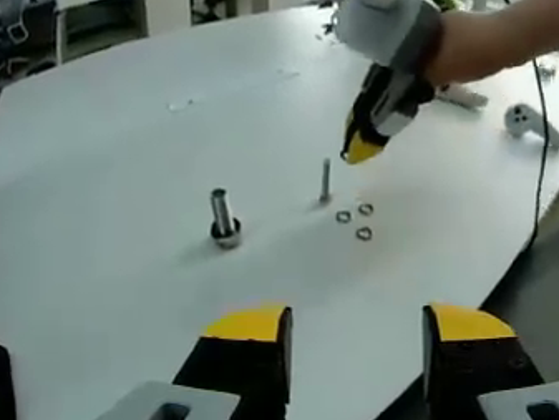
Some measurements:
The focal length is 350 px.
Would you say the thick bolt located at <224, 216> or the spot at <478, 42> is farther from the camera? the thick bolt located at <224, 216>
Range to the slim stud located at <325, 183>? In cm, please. ~42.5 cm
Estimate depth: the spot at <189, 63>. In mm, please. ~809 mm
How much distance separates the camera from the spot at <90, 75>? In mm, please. ~803 mm
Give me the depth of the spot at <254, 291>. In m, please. ~0.345 m
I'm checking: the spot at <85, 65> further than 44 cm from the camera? yes
